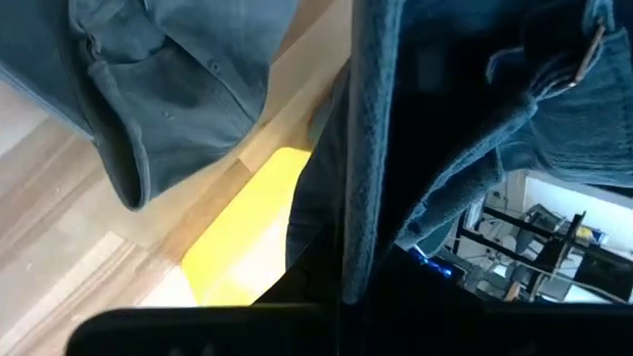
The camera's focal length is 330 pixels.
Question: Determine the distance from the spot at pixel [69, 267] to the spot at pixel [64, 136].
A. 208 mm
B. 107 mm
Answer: B. 107 mm

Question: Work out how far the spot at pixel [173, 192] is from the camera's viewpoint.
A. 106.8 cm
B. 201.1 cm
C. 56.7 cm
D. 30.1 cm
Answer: D. 30.1 cm

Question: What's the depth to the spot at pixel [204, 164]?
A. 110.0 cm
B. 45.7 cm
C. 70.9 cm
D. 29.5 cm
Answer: D. 29.5 cm

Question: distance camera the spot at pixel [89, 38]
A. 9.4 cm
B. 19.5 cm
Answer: B. 19.5 cm

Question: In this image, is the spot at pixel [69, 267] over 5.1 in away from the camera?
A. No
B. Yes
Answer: B. Yes

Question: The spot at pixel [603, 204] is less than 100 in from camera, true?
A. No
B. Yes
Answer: A. No

